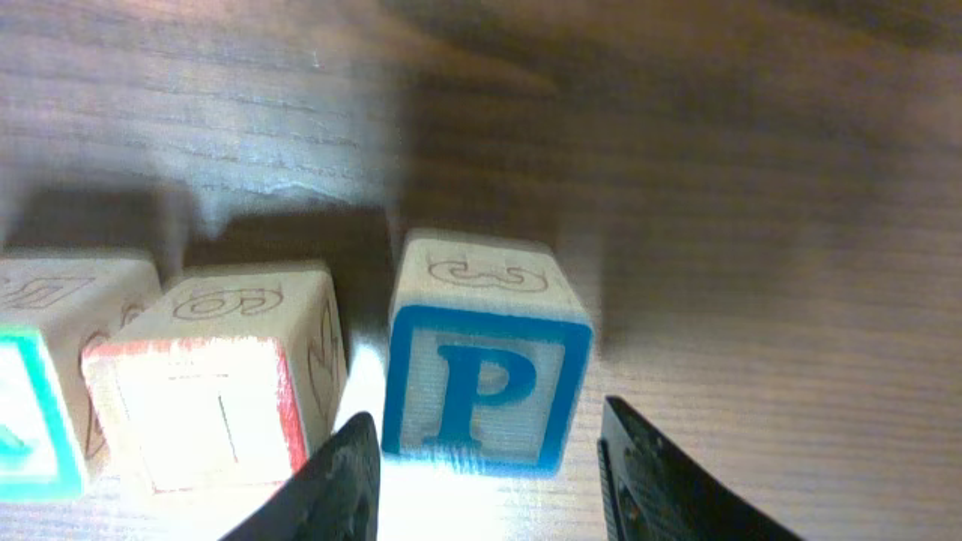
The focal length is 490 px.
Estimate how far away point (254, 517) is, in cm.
6.0
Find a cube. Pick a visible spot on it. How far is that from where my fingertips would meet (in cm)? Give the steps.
Where the fingertips would meet: at (474, 447), depth: about 9.5 cm
Cube: at (489, 317), depth: about 7.6 cm
Forward = object depth - fingertip depth = 7.6 - 9.5 = -1.9 cm
Right of the fingertips: about 0.2 cm
Down from the fingertips: about -2.7 cm
Total distance = sqrt(forward^2 + right^2 + down^2) = sqrt((-1.9)^2 + 0.2^2 + (-2.7)^2) = 3.3 cm
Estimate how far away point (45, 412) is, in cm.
7.2
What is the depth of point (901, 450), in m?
0.128
